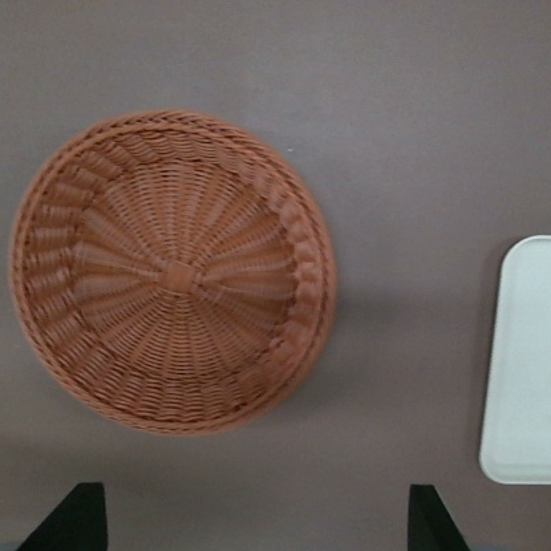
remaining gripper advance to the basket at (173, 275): 14 in
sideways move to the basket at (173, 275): Left 4 in
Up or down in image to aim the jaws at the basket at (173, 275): Up
